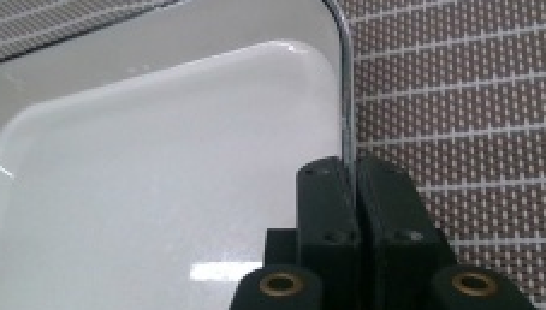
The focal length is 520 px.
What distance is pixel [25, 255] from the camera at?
0.168m
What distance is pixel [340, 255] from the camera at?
0.074m
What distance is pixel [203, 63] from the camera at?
0.166m
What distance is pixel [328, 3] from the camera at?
0.121m
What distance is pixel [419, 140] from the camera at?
0.122m
